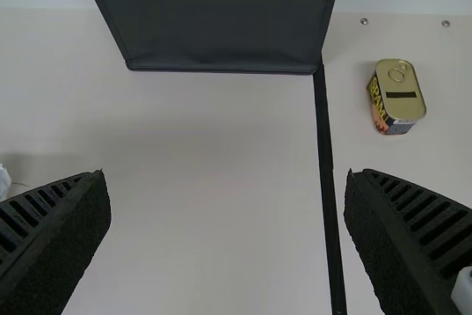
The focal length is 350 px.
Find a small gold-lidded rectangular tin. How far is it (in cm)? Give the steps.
Pixel: (395, 92)
Edge pixels: (384, 60), (405, 132)
Span in the image = √((405 − 384)² + (132 − 60)²) = 75 px
Physical span ≈ 10.6 cm
Distance = focal length × physical span ÷ span in the image = 350 × 10.6 ÷ 75 = 49.5 cm
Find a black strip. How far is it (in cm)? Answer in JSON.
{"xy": [323, 116], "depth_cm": 50.0}
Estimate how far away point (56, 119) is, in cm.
49.0
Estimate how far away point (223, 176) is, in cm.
45.9
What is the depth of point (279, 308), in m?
0.39
